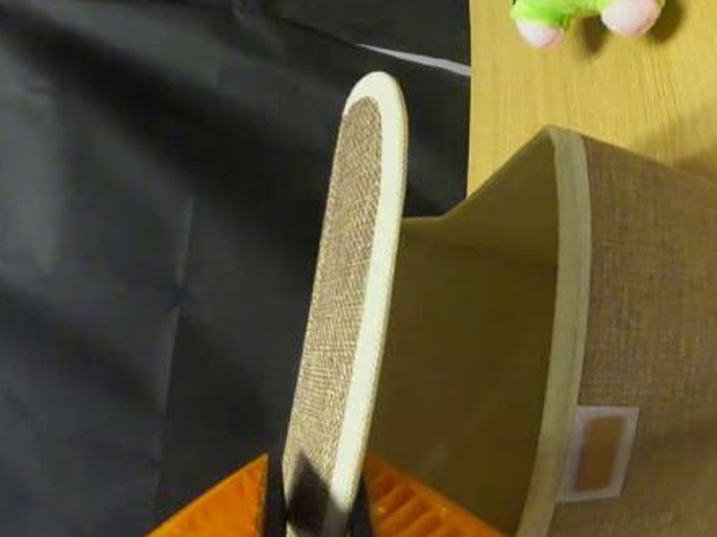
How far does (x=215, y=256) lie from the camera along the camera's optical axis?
93.4cm

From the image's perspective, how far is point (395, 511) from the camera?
115 millimetres

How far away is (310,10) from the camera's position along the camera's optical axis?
3.427 ft

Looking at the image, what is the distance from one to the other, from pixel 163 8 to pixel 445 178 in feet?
2.463

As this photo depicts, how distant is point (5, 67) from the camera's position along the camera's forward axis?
0.878 m

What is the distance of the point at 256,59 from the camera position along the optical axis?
1.019 meters

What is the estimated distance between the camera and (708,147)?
314 millimetres

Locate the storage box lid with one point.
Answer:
(354, 277)

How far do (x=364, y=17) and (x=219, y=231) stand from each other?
2.052ft

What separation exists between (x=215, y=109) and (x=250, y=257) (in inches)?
13.99

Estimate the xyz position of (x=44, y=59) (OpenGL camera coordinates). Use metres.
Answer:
(-0.655, 0.502, -0.905)

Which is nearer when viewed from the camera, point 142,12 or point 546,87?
point 546,87

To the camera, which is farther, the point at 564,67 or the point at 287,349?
the point at 287,349

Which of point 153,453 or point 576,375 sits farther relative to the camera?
point 153,453

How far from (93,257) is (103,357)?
20.5cm

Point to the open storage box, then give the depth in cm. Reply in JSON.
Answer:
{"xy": [667, 342], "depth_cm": 18.7}

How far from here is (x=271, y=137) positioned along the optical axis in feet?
3.320

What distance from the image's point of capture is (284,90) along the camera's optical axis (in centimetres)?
103.0

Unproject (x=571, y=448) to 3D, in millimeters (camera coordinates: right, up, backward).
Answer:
(75, -72, -167)
